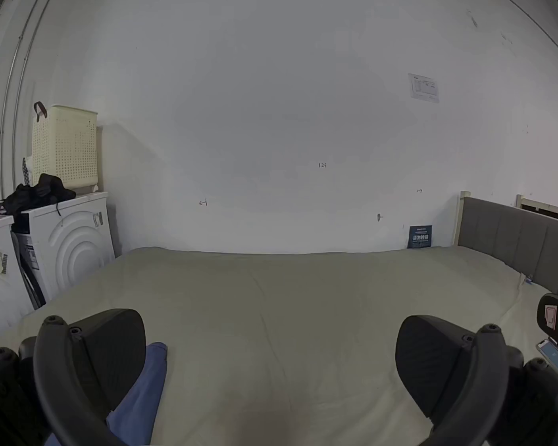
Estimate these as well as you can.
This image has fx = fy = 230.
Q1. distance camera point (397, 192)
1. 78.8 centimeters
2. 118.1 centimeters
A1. 2.

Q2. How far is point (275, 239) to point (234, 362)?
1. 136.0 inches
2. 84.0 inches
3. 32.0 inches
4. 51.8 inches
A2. 3.

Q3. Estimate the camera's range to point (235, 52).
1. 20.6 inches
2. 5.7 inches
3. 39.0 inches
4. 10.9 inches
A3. 3.

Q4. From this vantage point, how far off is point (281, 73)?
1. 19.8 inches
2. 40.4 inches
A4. 2.

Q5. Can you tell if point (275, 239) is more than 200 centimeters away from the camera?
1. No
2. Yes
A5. 1.

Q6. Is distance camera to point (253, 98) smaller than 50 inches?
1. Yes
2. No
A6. 1.

